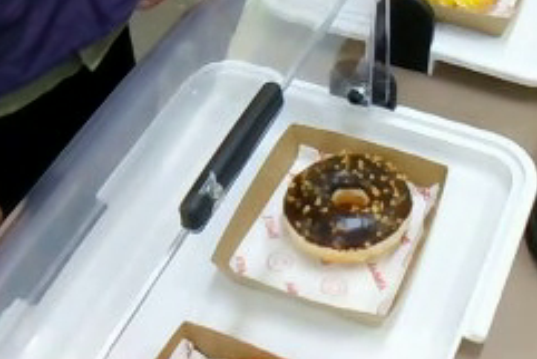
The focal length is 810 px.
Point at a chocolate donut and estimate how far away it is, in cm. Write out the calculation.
Position in the image: (348, 204)
Edges: (284, 207), (411, 207)
Span in pixels = 411 − 284 = 127 px
Real span ≈ 9.1 cm
Depth = focal length × real span / span in pixels = 810 × 9.1 / 127 = 58.0 cm
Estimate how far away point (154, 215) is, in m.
0.61
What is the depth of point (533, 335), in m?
0.54
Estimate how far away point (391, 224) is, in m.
0.57
